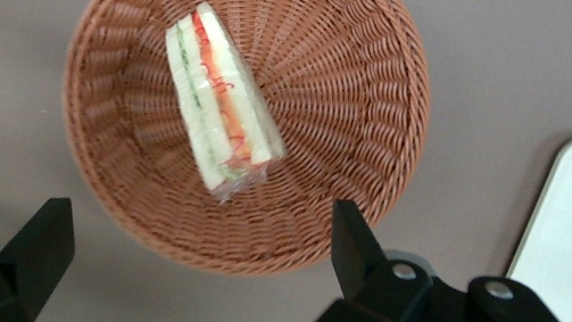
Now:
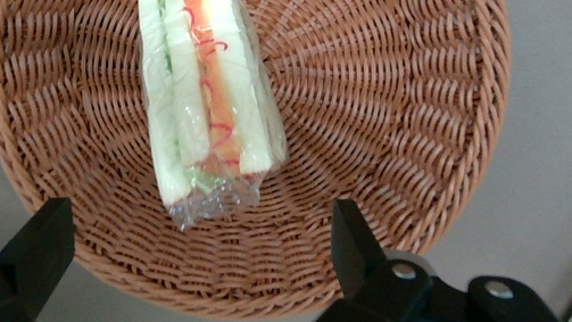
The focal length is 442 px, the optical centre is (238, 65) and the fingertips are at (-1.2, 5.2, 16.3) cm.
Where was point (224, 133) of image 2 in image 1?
[239, 141]
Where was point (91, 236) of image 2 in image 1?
[157, 229]
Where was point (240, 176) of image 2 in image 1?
[253, 166]
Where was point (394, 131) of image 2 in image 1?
[362, 123]
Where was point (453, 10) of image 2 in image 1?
[384, 36]
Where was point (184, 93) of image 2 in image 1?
[211, 120]
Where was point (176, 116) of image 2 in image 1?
[208, 135]
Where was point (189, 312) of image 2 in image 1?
[233, 273]
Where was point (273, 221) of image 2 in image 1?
[286, 202]
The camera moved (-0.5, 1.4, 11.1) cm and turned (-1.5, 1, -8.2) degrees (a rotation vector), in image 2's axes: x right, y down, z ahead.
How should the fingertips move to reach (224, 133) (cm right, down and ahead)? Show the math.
In image 1: (239, 141)
Lens distortion: small
With the camera's turn undone = (239, 141) rotated by (1.5, -1, 8.2) degrees = (221, 128)
Parallax in y = 128 - 133 = -5 px, too small to triangulate
Depth by eye ≈ 17.8 cm
Right of the camera = (x - centre x) × depth / focal length = (224 - 238) × 17.8 / 442 = -0.6 cm
Down from the camera = (y - centre y) × depth / focal length = (133 - 65) × 17.8 / 442 = 2.7 cm
From the fingertips = (right, down, depth) - fingertips = (-0.6, 2.7, 17.8) - (-1.2, 5.2, 16.3) = (0.6, -2.5, 1.5) cm
Between the fingers? no
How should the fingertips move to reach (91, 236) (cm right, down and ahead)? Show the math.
In image 1: (157, 229)
Lens distortion: small
With the camera's turn undone = (157, 229) rotated by (1.5, -1, 8.2) degrees = (128, 203)
Parallax in x = 128 - 91 = 37 px
Pixels from centre = 128 - 238 = -110 px
Depth = (focal length × move right - pixels from centre × move ahead) / parallax = (442 × (-0.5) - (-110) × 11.1) / 37 = (-221 - (-1221)) / 37 = 1000 / 37 = 27.0 cm
Right of the camera = (x - centre x) × depth / focal length = (91 - 238) × 27.0 / 442 = -9.0 cm
Down from the camera = (y - centre y) × depth / focal length = (236 - 65) × 27.0 / 442 = 10.4 cm
From the fingertips = (right, down, depth) - fingertips = (-9.0, 10.4, 27.0) - (-1.2, 5.2, 16.3) = (-7.8, 5.2, 10.7) cm
Between the fingers? no
